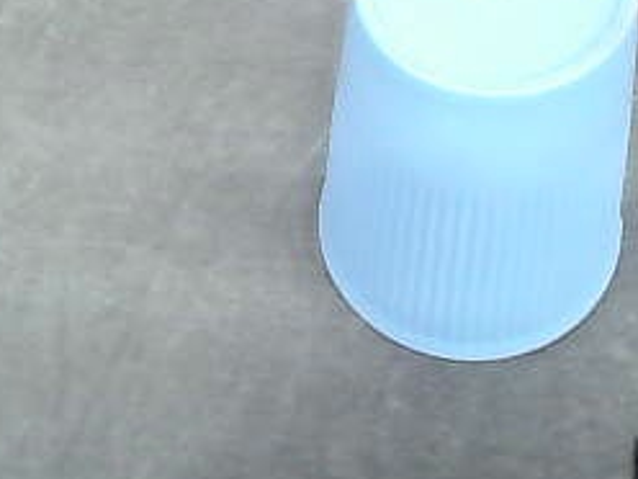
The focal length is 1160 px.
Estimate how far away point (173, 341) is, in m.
0.319
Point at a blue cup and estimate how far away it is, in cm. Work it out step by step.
Location: (469, 207)
Opposite edges: (335, 104), (628, 127)
Size in pixels = √((628 - 335)² + (127 - 104)²) = 294 px
Real size ≈ 6.3 cm
Depth = focal length · real size / size in pixels = 1160 · 6.3 / 294 = 24.9 cm
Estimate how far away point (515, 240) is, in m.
0.261
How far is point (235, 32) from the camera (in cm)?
36.6
